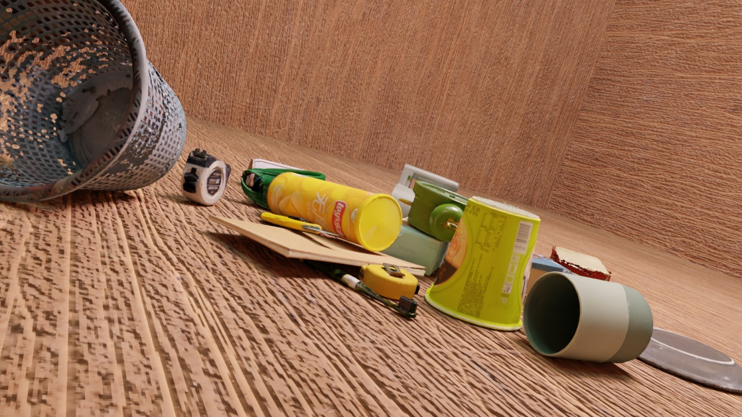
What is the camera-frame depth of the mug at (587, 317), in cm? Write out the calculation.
Edges: (522, 308), (653, 328)
True size across the line of sight ≈ 13.4 cm
Size in the image = √((653 − 522)² + (328 − 308)²) = 133 px
Focal length ≈ 610 px
Distance = focal length × true size ÷ size in the image = 610 × 13.4 ÷ 133 = 61.5 cm
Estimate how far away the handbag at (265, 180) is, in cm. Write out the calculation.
Edges: (241, 179), (325, 179)
True size across the line of sight ≈ 13.3 cm
Size in the image = 325 − 241 = 84 px
Distance = focal length × true size ÷ size in the image = 610 × 13.3 ÷ 84 = 96.6 cm
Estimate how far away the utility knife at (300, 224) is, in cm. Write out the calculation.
Edges: (260, 216), (341, 235)
True size across the line of sight ≈ 10.3 cm
Size in the image = √((341 − 260)² + (235 − 216)²) = 83 px
Distance = focal length × true size ÷ size in the image = 610 × 10.3 ÷ 83 = 75.7 cm
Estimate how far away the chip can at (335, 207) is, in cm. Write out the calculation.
Edges: (271, 181), (400, 230)
True size across the line of sight ≈ 18.3 cm
Size in the image = √((400 − 271)² + (230 − 181)²) = 138 px
Distance = focal length × true size ÷ size in the image = 610 × 18.3 ÷ 138 = 80.9 cm
